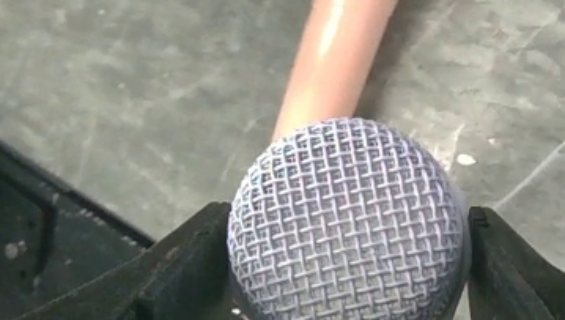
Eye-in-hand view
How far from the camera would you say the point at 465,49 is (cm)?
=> 29.8 centimeters
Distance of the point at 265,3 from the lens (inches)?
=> 13.8 inches
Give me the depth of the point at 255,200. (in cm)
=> 13.3 centimeters
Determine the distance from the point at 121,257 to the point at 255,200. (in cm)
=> 33.4 centimeters
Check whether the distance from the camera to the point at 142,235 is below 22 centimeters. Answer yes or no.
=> No
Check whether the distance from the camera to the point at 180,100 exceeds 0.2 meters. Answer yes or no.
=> Yes
